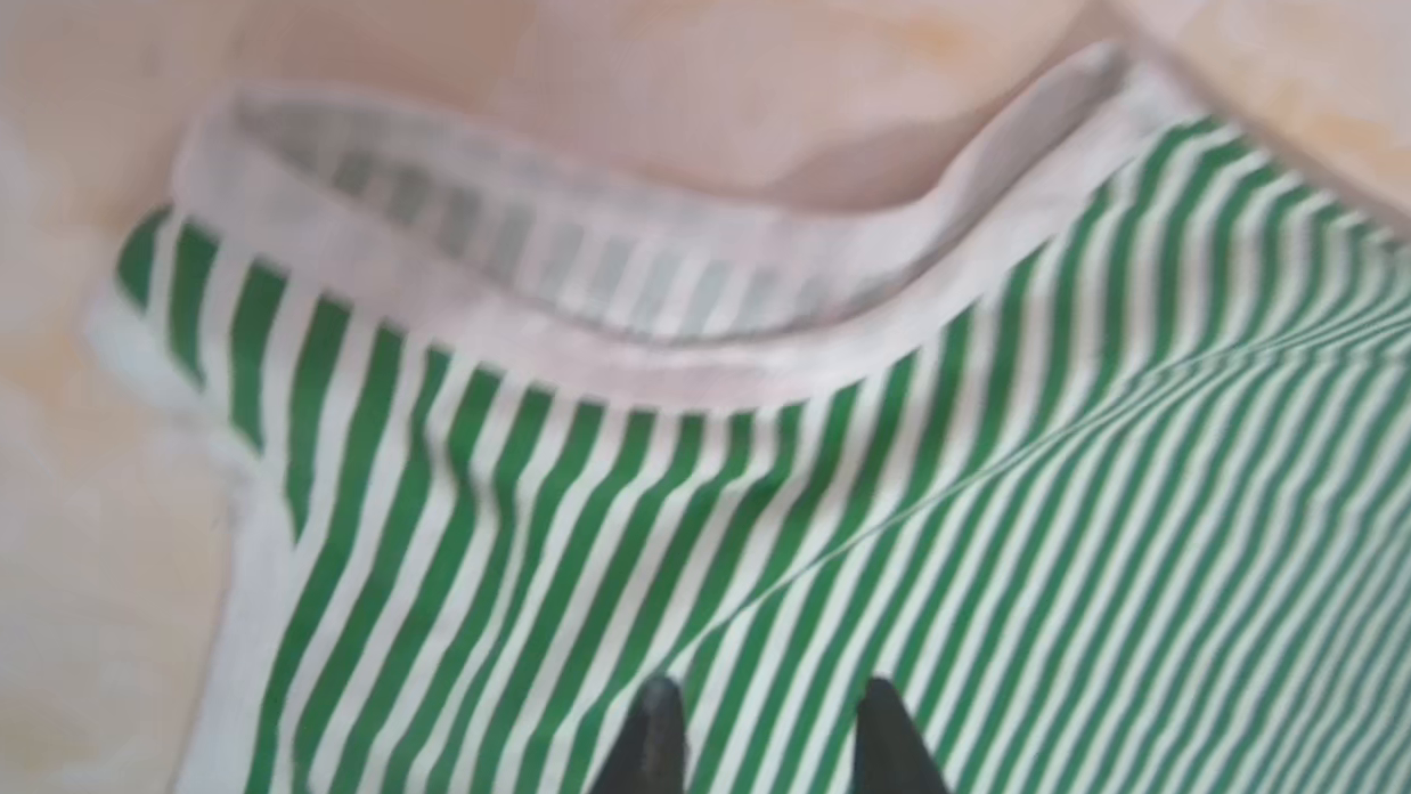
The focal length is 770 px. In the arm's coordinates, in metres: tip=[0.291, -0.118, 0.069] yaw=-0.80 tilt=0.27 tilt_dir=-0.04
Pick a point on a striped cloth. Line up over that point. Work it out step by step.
Striped cloth: at (1373, 622)
Going straight down, the gripper lands at: (697, 465)
Gap right in the image ≈ 0.174 m
Gap up in the image ≈ -0.058 m
Image right, in the arm's axes = (cos(yaw), sin(yaw)) = (cos(-0.80), sin(-0.80)) = (0.697, -0.717)
Image up, in the arm's axes = (-sin(yaw), cos(yaw)) = (0.717, 0.697)
Move = gap right × image right + gap up × image up = 0.174 × (0.697, -0.717) + (-0.058) × (0.717, 0.697) = (0.080, -0.165) m
Target = tip + move = (0.291, -0.118) + (0.080, -0.165) = (0.371, -0.283) m
Distance to move = √(0.080² + (-0.165)²) = 0.183 m
Lined up before the move (within 0.02 m)? 0.183 ≥ 0.02, so no
